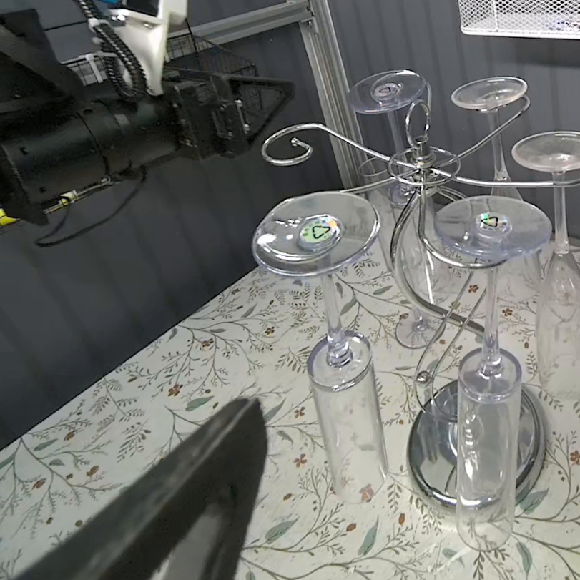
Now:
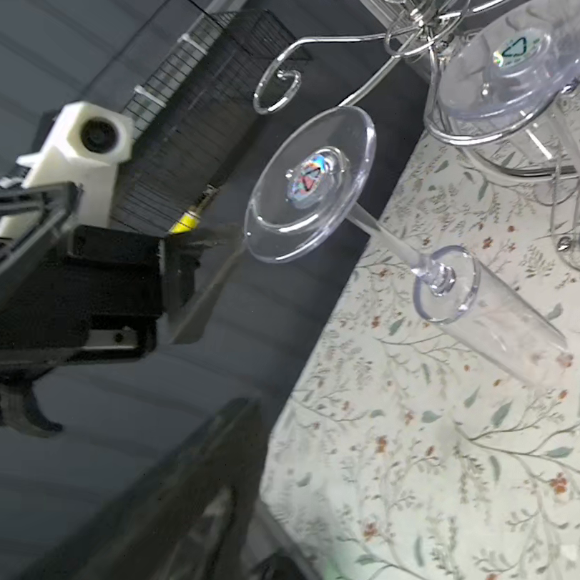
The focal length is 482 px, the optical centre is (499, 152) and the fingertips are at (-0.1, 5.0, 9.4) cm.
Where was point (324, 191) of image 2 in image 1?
[325, 245]
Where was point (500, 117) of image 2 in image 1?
[468, 256]
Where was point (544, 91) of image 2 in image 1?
[495, 256]
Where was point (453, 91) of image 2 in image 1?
[446, 228]
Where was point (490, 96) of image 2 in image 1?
[467, 241]
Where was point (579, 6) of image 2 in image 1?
[532, 218]
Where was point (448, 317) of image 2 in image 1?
[332, 386]
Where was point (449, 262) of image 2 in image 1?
[351, 343]
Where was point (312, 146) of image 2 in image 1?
[324, 210]
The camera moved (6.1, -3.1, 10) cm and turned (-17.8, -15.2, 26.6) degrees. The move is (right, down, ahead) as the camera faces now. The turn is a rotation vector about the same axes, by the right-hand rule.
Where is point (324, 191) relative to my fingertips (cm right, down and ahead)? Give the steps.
In image 1: (325, 245)
Lens distortion: small
With the camera's turn undone = (325, 245) rotated by (17.8, 15.2, -26.6) degrees = (481, 132)
Parallax in x = 481 - 324 = 157 px
Pixels from centre = 481 - 499 = -18 px
Depth = (focal length · move right - pixels from centre · move ahead) / parallax = (482 · 6.1 - (-18) · 10) / 157 = (2940.2 - (-180)) / 157 = 3120.2 / 157 = 19.9 cm
Right of the camera = (x - centre x) · depth / focal length = (324 - 499) · 19.9 / 482 = -7.2 cm
Down from the camera = (y - centre y) · depth / focal length = (191 - 152) · 19.9 / 482 = 1.6 cm
Offset = (right, down, depth) - fingertips = (-7.2, 1.6, 19.9) - (-0.1, 5.0, 9.4) = (-7.1, -3.4, 10.5) cm
Is that point where the fingertips would close? no
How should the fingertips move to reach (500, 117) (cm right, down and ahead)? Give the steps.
In image 1: (468, 256)
Lens distortion: small
With the camera's turn undone = (468, 256) rotated by (17.8, 15.2, -26.6) degrees = (609, 83)
Parallax in x = 609 - 500 = 109 px
Pixels from centre = 609 - 499 = 110 px
Depth = (focal length · move right - pixels from centre · move ahead) / parallax = (482 · 6.1 - 110 · 10) / 109 = (2940.2 - 1100) / 109 = 1840.2 / 109 = 16.9 cm
Right of the camera = (x - centre x) · depth / focal length = (500 - 499) · 16.9 / 482 = 0.0 cm
Down from the camera = (y - centre y) · depth / focal length = (117 - 152) · 16.9 / 482 = -1.2 cm
Offset = (right, down, depth) - fingertips = (0.0, -1.2, 16.9) - (-0.1, 5.0, 9.4) = (0.1, -6.2, 7.5) cm
Is that point where the fingertips would close? no
